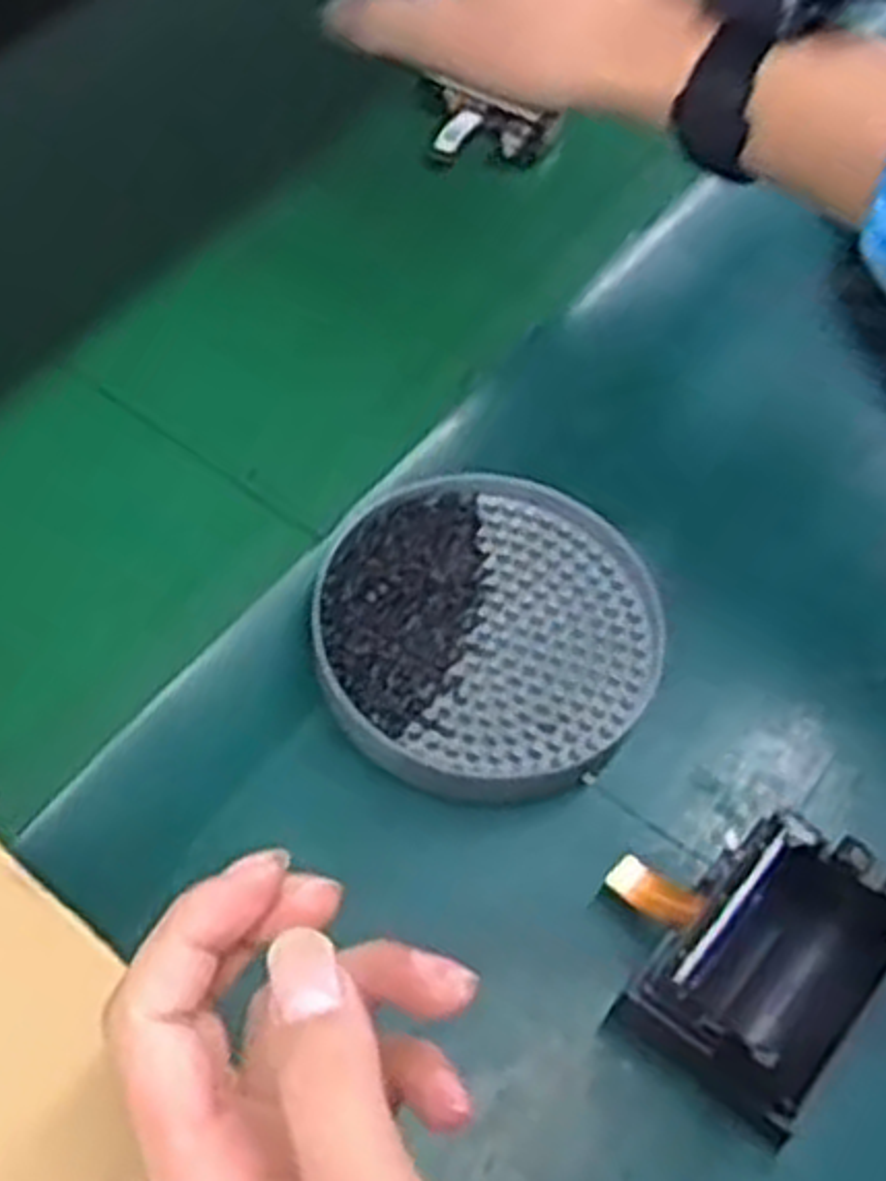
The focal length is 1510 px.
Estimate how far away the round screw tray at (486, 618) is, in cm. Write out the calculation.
Edges: (311, 639), (664, 639)
Actual span ≈ 12.0 cm
Span in pixels = 664 - 311 = 353 px
Distance = focal length × actual span / span in pixels = 1510 × 12.0 / 353 = 51.3 cm
